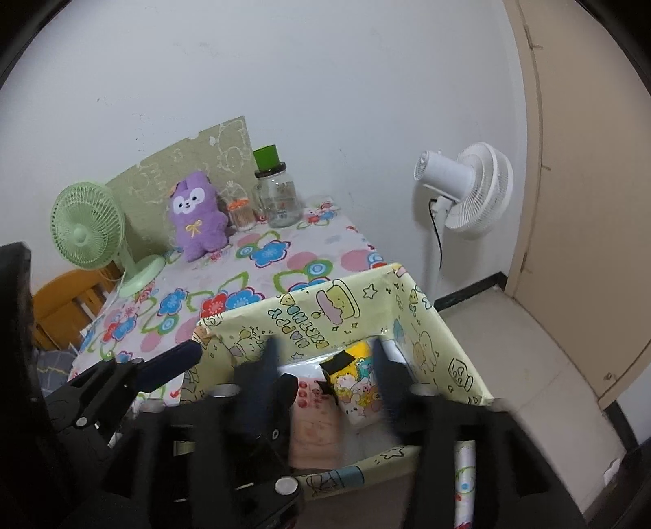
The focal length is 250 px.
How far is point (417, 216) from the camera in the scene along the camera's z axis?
792mm

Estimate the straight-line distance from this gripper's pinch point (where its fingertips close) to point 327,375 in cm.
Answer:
10.0

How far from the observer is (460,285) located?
107.4 centimetres

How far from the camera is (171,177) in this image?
1.776 feet

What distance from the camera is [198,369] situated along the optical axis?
0.176 m

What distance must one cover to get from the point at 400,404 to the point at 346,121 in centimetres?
68.5

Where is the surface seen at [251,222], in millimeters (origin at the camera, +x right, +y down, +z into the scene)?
(-183, -143, 605)

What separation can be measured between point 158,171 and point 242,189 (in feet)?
0.825

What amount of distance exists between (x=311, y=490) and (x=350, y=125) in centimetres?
72.1

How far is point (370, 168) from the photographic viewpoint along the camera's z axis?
66.8 cm

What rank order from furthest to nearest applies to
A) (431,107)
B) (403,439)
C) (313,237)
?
1. (431,107)
2. (313,237)
3. (403,439)

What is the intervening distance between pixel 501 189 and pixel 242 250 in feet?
2.018

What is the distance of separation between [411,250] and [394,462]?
2.771 feet

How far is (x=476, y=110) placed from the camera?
59.7cm

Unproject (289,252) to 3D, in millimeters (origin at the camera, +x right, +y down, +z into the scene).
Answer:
(-63, -49, 462)

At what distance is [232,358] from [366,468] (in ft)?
0.569

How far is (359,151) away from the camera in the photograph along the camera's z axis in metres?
0.632

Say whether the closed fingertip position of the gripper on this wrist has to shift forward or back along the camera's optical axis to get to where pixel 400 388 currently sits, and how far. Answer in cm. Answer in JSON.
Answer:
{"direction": "back", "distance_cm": 5.0}

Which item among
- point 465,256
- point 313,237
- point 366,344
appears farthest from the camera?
point 465,256

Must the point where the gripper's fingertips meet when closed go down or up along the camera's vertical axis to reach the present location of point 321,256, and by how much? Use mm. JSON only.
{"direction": "up", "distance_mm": 75}

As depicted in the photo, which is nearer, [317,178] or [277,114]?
[277,114]

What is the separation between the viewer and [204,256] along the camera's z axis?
0.544 meters

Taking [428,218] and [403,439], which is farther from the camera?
[428,218]

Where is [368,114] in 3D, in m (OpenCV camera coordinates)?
(0.122, -0.451, 0.572)

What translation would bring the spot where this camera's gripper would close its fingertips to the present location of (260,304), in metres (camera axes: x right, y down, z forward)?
(-0.055, -0.015, 0.080)

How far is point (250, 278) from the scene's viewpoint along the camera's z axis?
0.424m

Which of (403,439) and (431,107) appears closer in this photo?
(403,439)
